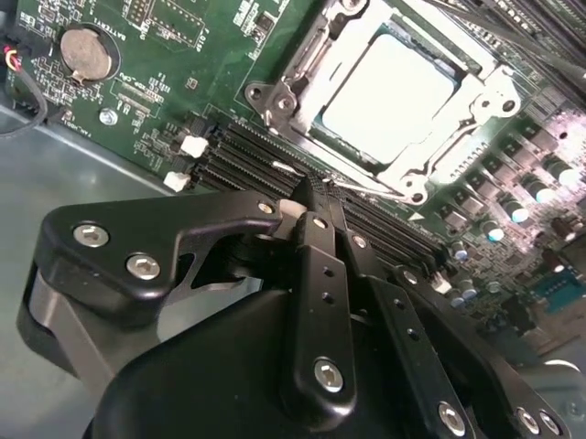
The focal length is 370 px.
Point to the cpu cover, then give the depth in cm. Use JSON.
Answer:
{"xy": [476, 104], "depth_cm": 15.0}

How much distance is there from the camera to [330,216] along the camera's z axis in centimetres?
13.2

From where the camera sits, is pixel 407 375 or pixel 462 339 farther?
pixel 462 339

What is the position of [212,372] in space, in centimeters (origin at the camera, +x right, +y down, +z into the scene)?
(-1.3, 2.6, 6.1)

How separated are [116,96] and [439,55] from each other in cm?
13.8

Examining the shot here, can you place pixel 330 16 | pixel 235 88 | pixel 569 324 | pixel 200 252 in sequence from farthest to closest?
pixel 569 324
pixel 235 88
pixel 330 16
pixel 200 252

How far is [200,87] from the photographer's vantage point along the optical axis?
0.157 m

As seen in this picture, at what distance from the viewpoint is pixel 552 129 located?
0.529ft

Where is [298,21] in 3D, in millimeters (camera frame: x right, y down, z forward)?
(3, -77, 141)

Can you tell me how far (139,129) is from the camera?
170mm

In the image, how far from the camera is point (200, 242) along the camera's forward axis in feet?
0.299

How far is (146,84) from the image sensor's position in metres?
0.157

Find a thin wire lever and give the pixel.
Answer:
(366, 191)

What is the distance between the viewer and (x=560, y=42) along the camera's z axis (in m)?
0.140

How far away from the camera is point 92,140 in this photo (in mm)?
174

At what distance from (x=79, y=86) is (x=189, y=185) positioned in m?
0.062

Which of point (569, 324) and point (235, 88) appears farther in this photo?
point (569, 324)

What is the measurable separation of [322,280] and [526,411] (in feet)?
0.175

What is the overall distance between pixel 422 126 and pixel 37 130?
17.1cm
